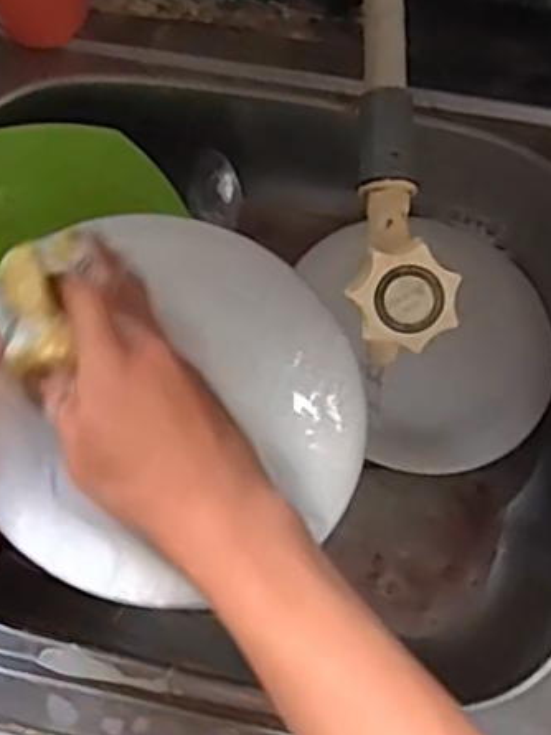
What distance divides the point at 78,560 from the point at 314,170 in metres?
0.411

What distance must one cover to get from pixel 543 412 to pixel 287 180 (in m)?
0.256

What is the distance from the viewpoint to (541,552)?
60.9 cm

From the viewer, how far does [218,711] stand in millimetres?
522

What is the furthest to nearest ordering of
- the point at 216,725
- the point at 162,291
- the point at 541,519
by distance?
the point at 541,519
the point at 216,725
the point at 162,291

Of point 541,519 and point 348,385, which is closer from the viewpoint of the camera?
point 348,385

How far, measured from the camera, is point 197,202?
2.172ft

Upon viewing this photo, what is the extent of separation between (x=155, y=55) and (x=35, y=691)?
16.31 inches

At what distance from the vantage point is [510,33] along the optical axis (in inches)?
23.80

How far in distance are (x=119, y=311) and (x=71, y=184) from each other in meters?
0.257

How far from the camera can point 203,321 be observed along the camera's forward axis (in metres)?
0.465

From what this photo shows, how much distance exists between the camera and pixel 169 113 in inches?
25.20

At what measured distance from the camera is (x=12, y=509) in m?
0.397

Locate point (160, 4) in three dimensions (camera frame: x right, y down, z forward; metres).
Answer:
(-0.082, -0.259, 0.643)

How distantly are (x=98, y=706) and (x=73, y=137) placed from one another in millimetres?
364

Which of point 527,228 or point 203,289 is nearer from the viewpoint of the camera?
point 203,289

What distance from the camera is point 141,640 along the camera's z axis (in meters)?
0.615

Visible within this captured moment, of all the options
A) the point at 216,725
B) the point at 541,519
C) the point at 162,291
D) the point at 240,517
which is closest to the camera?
the point at 240,517

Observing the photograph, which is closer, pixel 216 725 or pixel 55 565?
pixel 55 565

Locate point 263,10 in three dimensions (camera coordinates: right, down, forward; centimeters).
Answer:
(-0.9, -25.2, 64.2)

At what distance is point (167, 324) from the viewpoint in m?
0.457

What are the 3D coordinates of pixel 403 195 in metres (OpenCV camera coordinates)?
(0.066, -0.089, 0.480)

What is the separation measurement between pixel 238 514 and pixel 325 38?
1.329 feet
